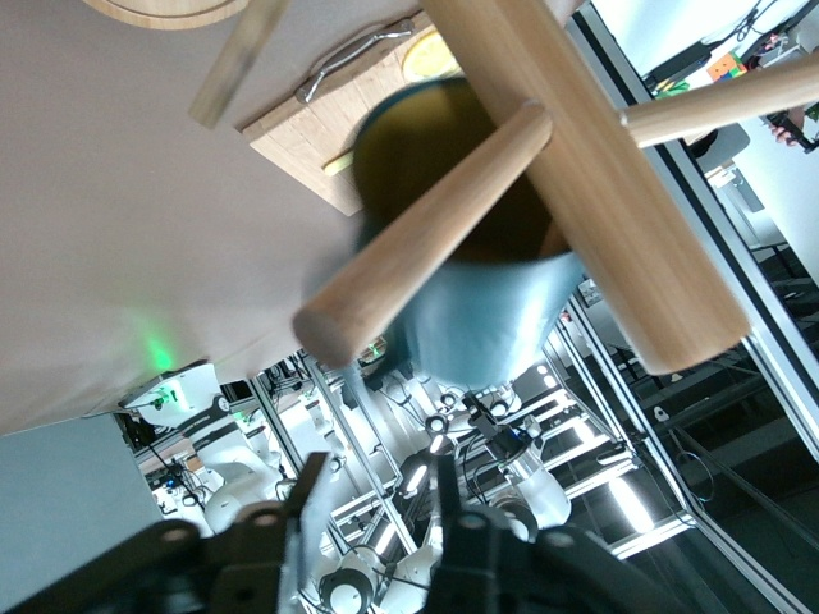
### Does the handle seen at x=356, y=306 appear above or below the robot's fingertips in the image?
above

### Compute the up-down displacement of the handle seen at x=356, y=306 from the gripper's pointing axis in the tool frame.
up 0.071 metres

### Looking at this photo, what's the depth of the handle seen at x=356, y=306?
0.072 metres

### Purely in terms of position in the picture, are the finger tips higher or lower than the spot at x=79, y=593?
higher

